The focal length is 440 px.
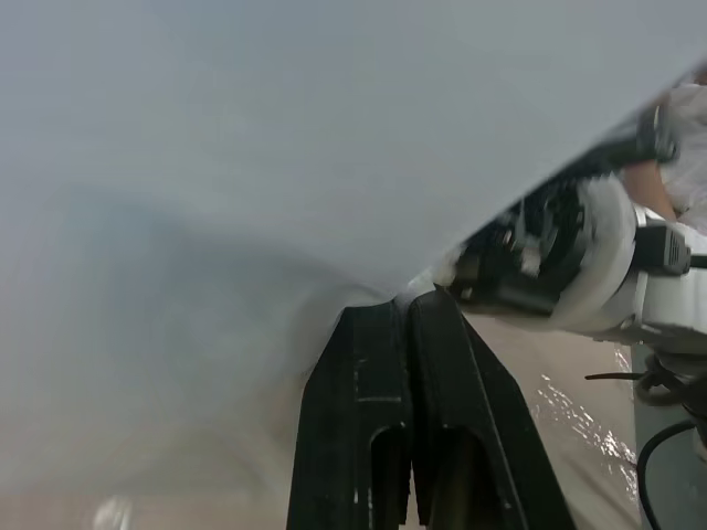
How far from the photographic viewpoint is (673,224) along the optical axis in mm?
164

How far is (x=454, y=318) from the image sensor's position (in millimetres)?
71

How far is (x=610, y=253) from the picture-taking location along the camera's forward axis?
13.8 cm

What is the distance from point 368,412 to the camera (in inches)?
2.30

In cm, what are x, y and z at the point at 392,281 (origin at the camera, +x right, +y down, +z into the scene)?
(0.7, 0.3, 7.7)

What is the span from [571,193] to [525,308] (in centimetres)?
4.2

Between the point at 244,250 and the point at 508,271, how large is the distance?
0.098 metres

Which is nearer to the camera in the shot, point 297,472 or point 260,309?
point 297,472

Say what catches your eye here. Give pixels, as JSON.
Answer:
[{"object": "white cloth", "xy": [275, 145]}]

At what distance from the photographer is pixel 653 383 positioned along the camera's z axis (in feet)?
0.745

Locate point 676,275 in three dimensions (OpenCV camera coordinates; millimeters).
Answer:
(122, 4, 163)

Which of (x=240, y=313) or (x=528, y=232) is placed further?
(x=528, y=232)

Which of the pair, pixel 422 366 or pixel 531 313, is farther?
pixel 531 313

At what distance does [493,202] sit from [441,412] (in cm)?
3.5

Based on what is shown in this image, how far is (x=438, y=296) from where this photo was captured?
0.242 ft

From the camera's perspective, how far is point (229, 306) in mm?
81

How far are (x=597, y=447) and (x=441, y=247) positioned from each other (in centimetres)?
29.5

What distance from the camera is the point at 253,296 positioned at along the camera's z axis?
0.080 m
